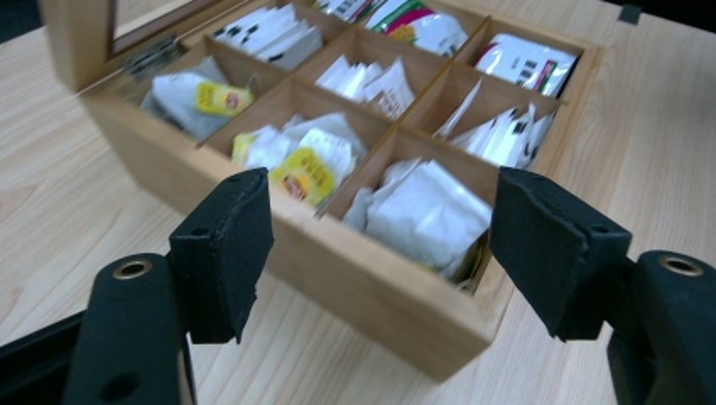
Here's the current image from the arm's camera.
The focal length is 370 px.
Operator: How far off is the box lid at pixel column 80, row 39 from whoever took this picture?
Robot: 15.6 centimetres
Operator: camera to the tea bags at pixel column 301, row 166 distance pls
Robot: 17.9 centimetres
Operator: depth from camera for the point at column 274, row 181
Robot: 17.3 centimetres
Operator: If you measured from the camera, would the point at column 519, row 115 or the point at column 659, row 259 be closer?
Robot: the point at column 659, row 259
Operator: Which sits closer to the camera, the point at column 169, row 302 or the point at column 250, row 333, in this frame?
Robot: the point at column 169, row 302
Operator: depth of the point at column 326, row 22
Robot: 25.5 centimetres
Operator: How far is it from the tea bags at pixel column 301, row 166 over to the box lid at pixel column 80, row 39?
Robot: 10.8 centimetres
